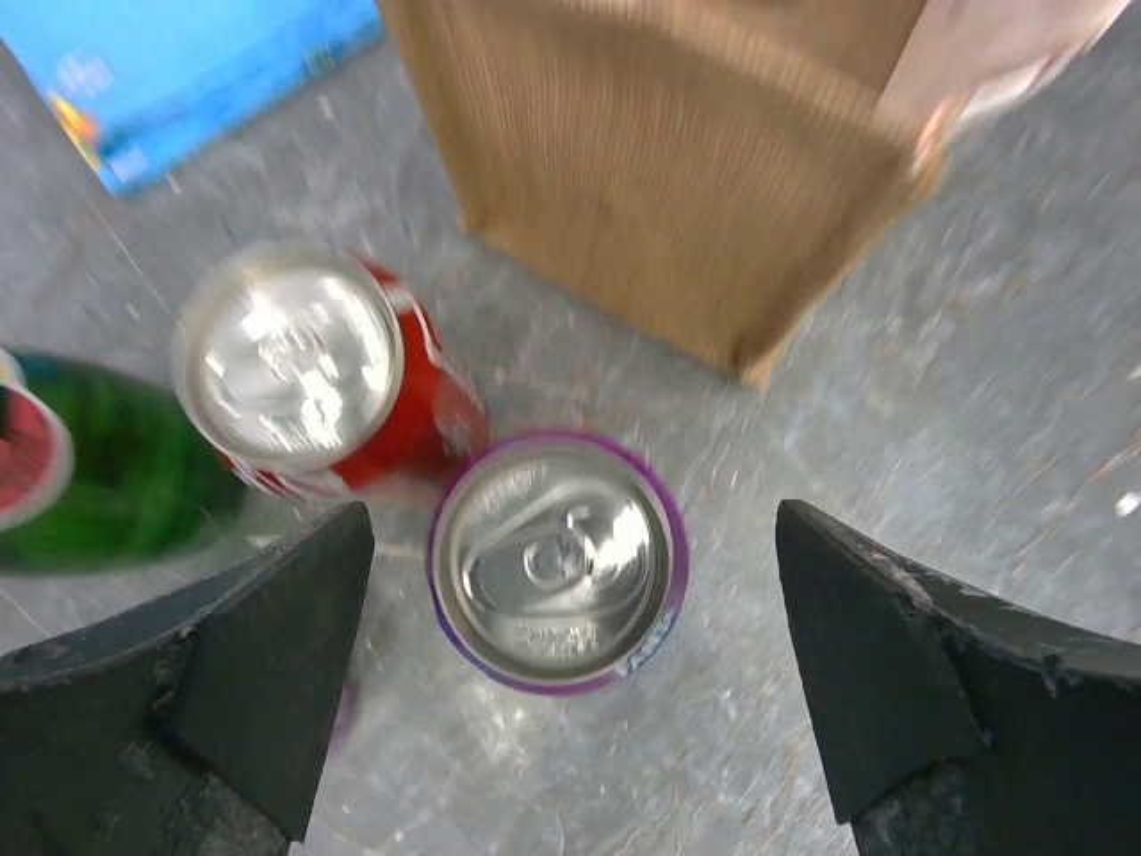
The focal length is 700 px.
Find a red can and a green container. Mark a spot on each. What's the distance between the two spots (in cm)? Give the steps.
Red can: pixel (312, 366), depth ≈ 16.3 cm
Green container: pixel (107, 473), depth ≈ 19.2 cm
Gap in the image plane ≈ 7.4 cm
Depth gap = 19.2 - 16.3 = 2.9 cm
Straight-line distance = √(gap in the image plane² + depth gap²) = √(7.4² + 2.9²) = 7.9 cm
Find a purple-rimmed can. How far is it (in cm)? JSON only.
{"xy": [558, 557], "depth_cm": 15.7}
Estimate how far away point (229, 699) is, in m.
0.089
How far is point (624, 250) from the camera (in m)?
0.230
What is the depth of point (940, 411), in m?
0.274
